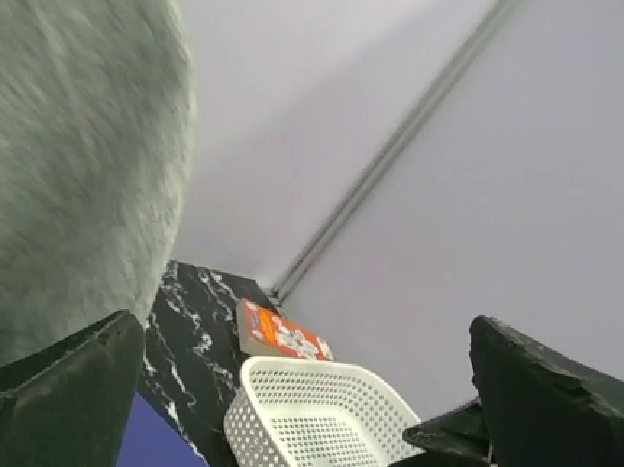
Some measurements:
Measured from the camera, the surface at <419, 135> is 113.3 cm away.
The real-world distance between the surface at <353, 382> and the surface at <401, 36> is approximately 60.2 cm.
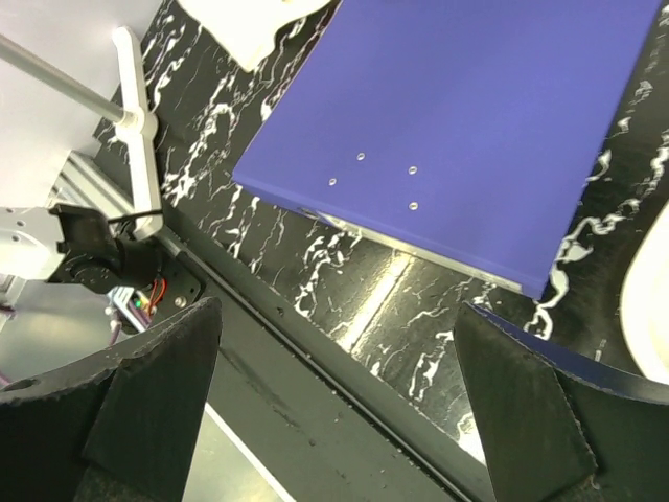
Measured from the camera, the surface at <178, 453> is 11.1 cm away.
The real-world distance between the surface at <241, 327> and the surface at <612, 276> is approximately 38.4 cm.
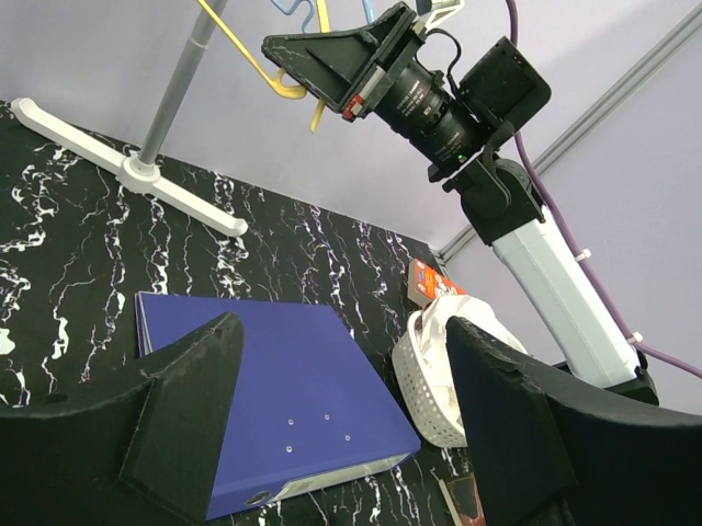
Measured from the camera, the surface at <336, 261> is 87.3 cm away.
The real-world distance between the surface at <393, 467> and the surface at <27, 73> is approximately 78.0 cm.
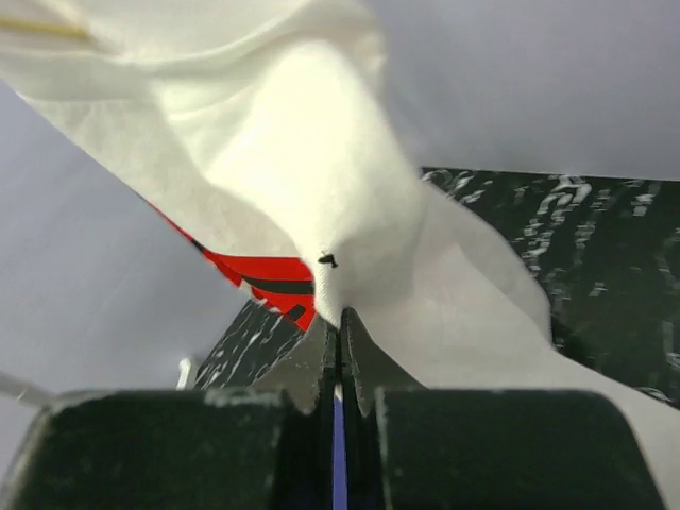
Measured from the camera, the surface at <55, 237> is 68.4 cm away.
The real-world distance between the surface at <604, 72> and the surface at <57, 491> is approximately 43.6 cm.
